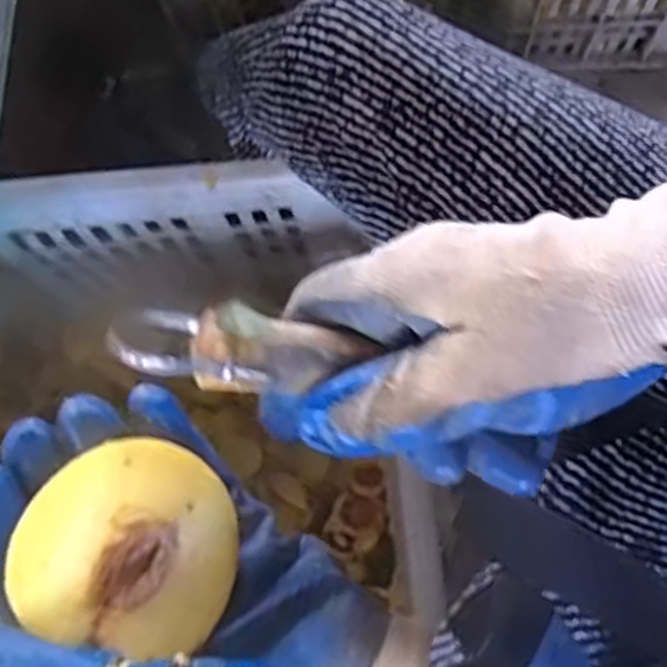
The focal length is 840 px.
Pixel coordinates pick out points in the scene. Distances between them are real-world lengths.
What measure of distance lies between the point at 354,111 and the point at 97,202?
19.9 centimetres

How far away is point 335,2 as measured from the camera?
41.0 cm

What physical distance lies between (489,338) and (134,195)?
1.128ft

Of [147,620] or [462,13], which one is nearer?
[147,620]

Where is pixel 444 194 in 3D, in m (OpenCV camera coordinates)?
(0.056, -0.070, 0.408)

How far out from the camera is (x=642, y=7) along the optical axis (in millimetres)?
712

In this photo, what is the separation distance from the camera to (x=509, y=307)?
236 mm

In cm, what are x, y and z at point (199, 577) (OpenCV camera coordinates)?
(-3.8, 7.1, 26.7)

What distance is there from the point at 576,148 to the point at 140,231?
0.991 feet

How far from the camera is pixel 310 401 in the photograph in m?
0.257

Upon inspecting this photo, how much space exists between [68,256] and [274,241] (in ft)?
0.461

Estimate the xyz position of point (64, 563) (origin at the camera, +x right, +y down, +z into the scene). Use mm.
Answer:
(-74, 62, 253)

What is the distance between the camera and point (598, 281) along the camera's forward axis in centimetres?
23.5

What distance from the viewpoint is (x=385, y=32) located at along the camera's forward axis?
40.1cm

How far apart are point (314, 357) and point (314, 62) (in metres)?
0.209

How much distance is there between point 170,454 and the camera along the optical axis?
0.892ft

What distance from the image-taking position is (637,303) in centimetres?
23.5

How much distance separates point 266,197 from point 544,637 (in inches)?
13.07

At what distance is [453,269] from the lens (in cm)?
24.2
